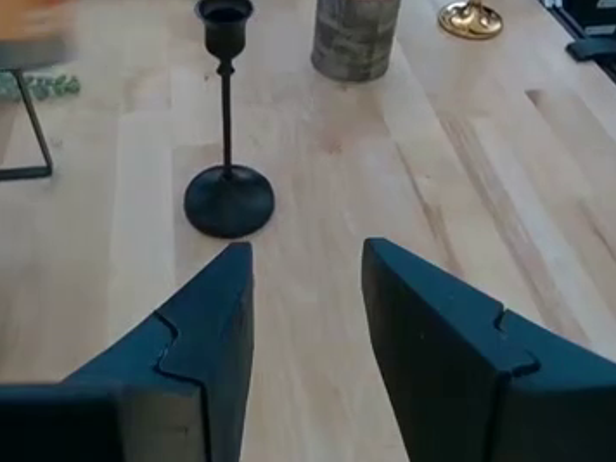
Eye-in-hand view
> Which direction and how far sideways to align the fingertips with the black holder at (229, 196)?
Left by 2.7 cm
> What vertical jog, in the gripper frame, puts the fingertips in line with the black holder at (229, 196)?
Down by 11.3 cm
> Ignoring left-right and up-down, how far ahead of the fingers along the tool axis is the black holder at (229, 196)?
29.2 cm
